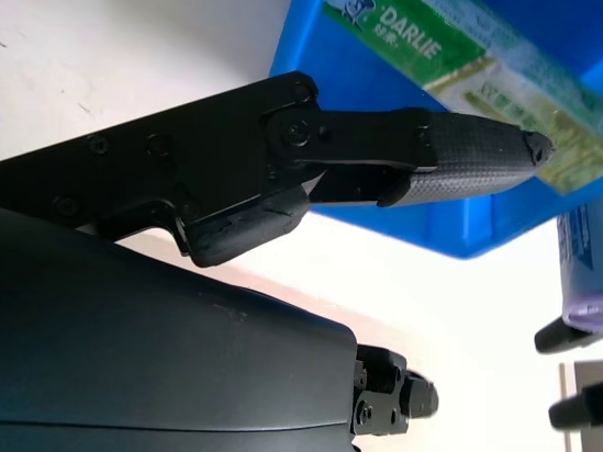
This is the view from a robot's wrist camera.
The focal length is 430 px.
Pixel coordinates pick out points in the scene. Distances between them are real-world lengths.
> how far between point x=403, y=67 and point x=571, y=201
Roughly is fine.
10 cm or so.
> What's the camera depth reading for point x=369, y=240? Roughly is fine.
Roughly 44 cm from the viewpoint.
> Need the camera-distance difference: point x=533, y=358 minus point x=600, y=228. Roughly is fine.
Point x=533, y=358 is farther by 47 cm.
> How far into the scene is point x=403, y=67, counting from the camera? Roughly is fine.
Approximately 19 cm.
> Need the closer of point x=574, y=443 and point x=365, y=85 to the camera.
Point x=365, y=85 is closest.
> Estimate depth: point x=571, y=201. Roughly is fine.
Point x=571, y=201 sits about 20 cm away.
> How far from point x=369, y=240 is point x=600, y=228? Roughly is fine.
Estimated: 25 cm.
